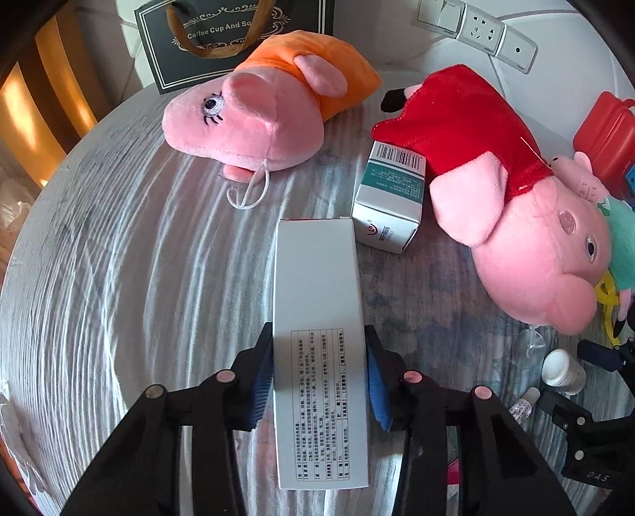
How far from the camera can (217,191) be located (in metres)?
0.163

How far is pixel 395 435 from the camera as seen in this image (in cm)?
10.1

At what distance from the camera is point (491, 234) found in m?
0.107

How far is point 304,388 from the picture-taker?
0.303 ft

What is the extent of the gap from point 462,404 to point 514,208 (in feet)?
0.334

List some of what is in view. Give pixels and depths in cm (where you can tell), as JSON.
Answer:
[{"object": "gift bag", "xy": [222, 35]}, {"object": "round cloth-covered table", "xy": [118, 278], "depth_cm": 13.3}]

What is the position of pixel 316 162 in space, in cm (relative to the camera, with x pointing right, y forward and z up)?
(0.0, 17.5, 8.1)

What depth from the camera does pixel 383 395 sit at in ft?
0.240

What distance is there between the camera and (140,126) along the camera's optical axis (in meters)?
0.217

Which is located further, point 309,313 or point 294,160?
point 294,160

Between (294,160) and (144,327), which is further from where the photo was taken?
(294,160)

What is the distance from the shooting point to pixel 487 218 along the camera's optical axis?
0.102m

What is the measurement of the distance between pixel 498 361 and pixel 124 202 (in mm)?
315

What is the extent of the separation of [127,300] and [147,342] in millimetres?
35

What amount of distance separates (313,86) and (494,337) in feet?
0.679

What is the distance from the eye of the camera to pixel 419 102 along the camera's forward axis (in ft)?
0.391

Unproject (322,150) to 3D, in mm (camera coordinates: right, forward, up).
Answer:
(5, 182, 96)
